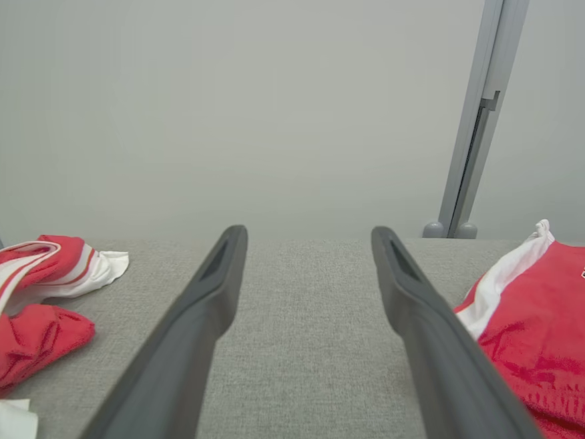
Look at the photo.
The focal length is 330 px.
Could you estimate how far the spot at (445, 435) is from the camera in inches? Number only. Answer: 2
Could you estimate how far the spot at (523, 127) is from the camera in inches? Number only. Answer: 22
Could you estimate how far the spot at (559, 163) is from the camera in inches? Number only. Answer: 23
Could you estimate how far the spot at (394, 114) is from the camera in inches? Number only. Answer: 22
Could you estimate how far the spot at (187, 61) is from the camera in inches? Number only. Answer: 22
